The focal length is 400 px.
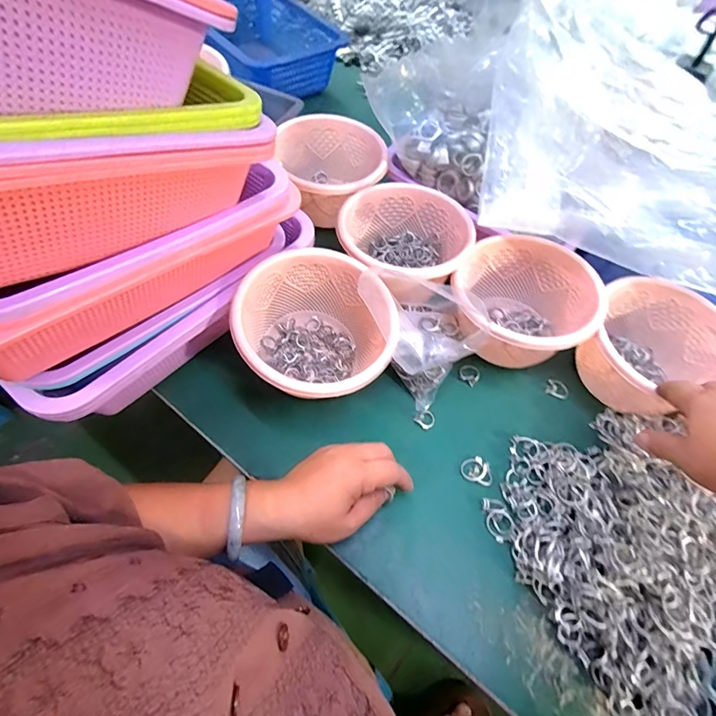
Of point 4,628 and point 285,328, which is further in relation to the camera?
point 285,328

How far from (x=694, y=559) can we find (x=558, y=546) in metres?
0.106

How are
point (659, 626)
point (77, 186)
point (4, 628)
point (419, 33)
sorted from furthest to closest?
1. point (419, 33)
2. point (659, 626)
3. point (77, 186)
4. point (4, 628)

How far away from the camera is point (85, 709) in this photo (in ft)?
0.499

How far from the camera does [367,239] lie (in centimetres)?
50.7

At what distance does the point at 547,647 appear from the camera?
0.325 meters

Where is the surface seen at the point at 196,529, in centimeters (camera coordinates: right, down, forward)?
(-12.4, 13.2, 30.7)

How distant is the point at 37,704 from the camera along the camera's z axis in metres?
0.146

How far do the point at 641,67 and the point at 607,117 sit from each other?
0.434ft

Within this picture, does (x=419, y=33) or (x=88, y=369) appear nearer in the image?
(x=88, y=369)

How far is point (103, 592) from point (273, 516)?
13.4 cm

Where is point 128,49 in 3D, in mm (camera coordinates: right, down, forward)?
(-118, -158, 205)

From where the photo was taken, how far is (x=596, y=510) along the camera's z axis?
352 mm

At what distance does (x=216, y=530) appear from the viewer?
12.21 inches

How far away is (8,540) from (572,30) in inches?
24.70

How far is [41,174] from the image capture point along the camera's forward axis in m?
0.190

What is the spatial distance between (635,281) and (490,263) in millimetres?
149

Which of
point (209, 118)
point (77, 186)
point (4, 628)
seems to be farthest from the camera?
point (209, 118)

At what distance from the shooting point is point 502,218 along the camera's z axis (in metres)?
0.383

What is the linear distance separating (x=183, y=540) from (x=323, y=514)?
0.347 ft

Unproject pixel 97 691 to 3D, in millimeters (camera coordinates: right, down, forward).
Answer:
(-103, 132, 158)

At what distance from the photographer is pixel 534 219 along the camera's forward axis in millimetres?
389

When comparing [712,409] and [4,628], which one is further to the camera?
[712,409]
